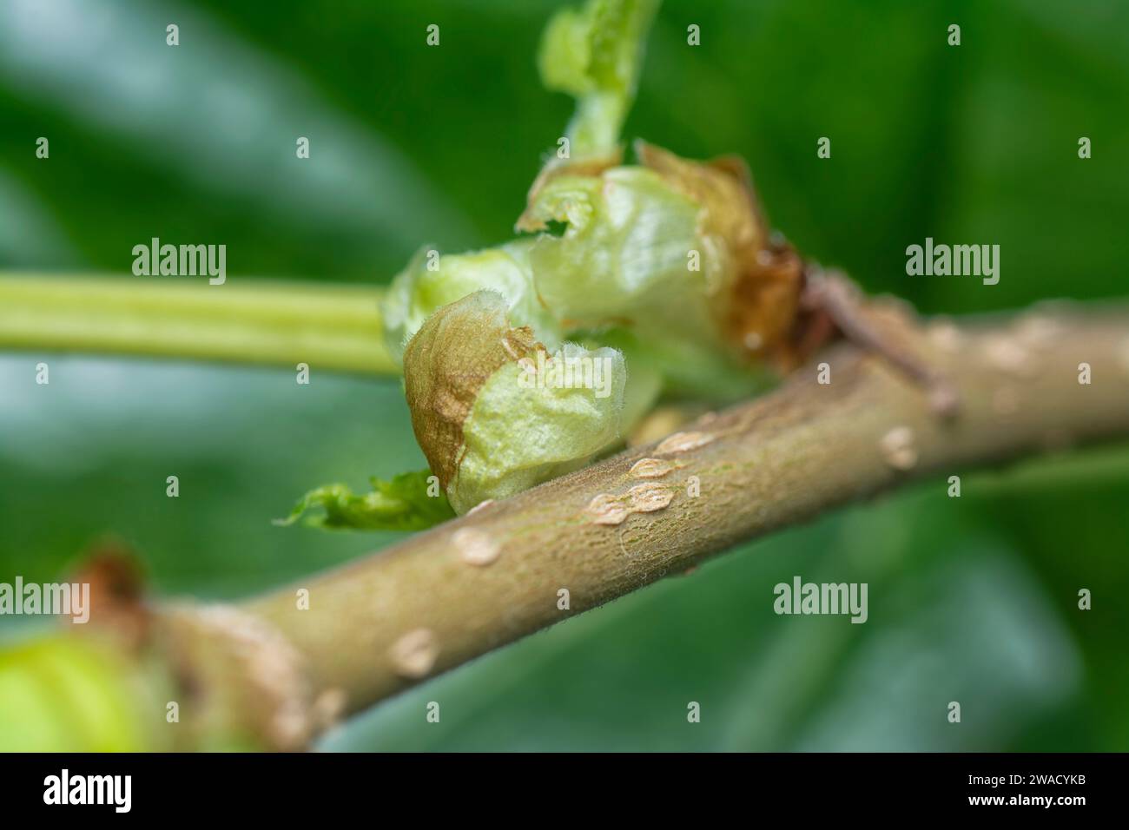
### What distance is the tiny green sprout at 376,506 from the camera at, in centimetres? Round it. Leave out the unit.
8

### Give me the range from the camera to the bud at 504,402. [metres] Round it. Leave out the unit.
0.08

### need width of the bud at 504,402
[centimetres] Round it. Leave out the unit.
1

